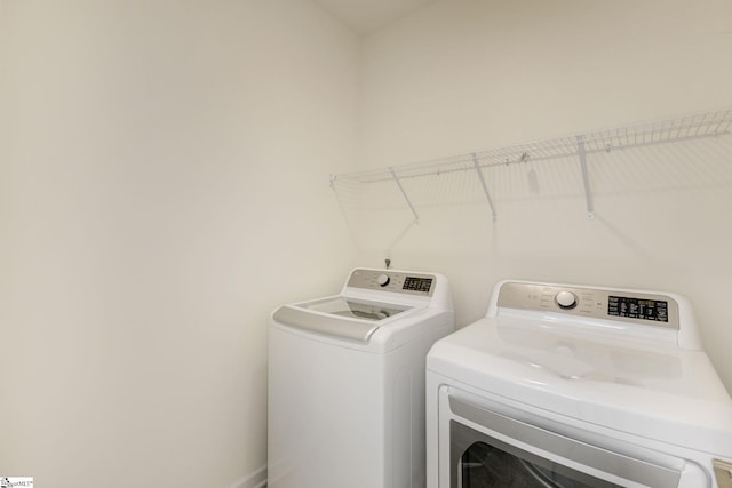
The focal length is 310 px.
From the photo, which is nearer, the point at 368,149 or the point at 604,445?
the point at 604,445

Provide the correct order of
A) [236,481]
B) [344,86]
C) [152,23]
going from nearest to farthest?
[152,23], [236,481], [344,86]

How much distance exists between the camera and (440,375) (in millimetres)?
979

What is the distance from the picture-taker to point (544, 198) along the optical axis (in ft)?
4.90

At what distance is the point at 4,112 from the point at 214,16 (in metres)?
0.88

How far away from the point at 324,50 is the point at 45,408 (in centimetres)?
214

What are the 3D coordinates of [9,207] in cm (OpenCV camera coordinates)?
(-107, -11, 92)

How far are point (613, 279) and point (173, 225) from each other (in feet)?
6.16

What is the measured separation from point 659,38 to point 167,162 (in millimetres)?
2059

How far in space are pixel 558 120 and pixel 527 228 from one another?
0.52 meters

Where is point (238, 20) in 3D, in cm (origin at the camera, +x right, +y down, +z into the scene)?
(-61, -107, 147)

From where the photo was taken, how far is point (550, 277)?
4.84 ft

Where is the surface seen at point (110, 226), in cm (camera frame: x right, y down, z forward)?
(-91, -6, 110)

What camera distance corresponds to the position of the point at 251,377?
1.53m

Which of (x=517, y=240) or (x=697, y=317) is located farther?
(x=517, y=240)

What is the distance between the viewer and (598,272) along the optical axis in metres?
1.36

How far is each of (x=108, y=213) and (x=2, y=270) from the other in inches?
12.1

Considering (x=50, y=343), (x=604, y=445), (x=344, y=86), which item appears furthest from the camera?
(x=344, y=86)

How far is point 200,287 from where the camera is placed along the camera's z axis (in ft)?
4.43

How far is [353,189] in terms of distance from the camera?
85.7 inches

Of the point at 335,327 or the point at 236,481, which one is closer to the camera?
the point at 335,327

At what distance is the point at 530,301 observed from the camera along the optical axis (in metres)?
1.35

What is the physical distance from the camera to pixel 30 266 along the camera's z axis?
0.96 m
